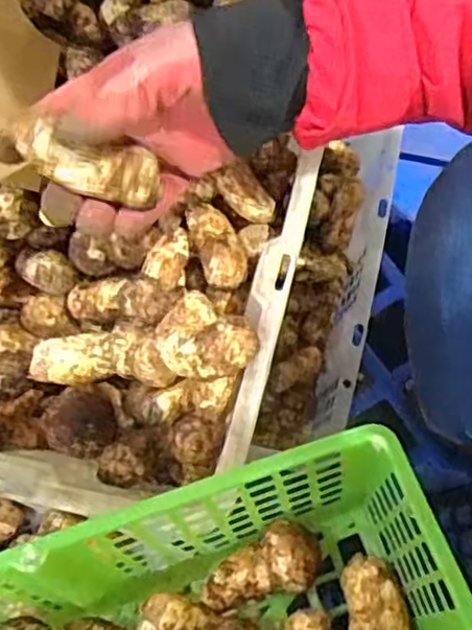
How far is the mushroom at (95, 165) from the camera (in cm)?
36.3
